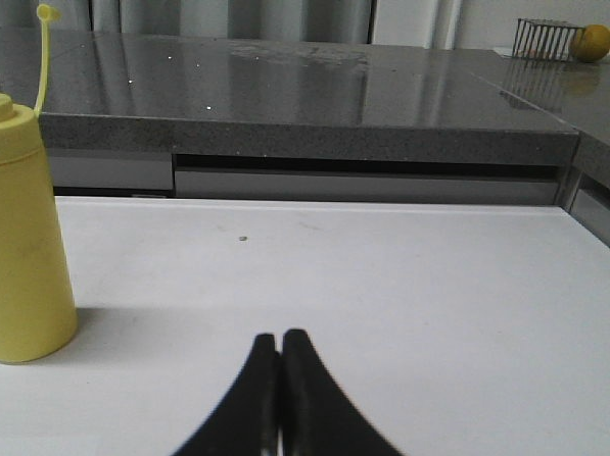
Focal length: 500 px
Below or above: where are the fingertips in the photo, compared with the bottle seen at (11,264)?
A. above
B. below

B.

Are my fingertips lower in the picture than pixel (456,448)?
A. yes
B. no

B.

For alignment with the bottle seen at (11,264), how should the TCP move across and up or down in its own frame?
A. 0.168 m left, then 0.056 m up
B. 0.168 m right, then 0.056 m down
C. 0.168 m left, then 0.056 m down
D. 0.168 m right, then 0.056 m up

C.

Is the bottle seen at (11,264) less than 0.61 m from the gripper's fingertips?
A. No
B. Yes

B.

